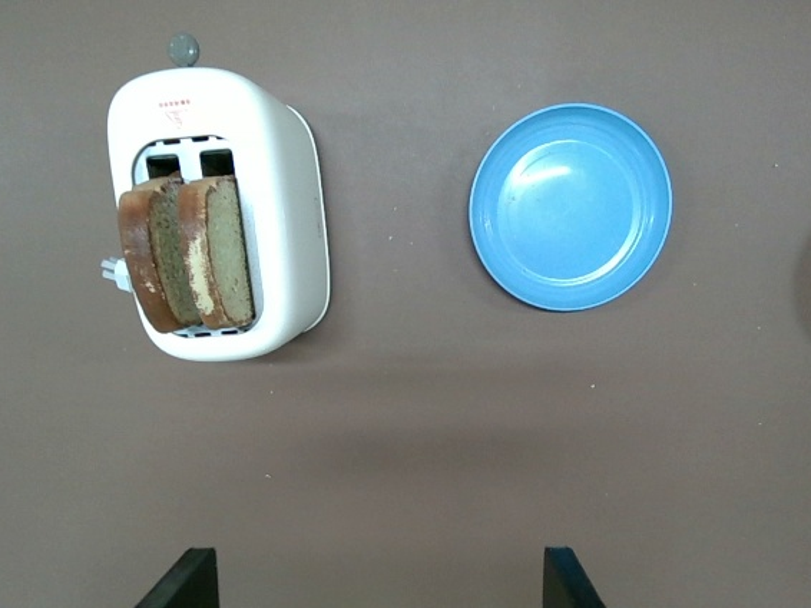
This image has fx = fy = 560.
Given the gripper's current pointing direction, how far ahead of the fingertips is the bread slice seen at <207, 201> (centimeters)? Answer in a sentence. The approach depth from the fingertips to the bread slice seen at <207, 201> is about 21.1 cm.
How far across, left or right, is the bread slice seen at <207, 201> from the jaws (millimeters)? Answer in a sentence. Taken left-right from the claw, the bread slice seen at <207, 201> is located 128 mm to the left.
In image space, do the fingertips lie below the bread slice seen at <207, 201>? Yes.
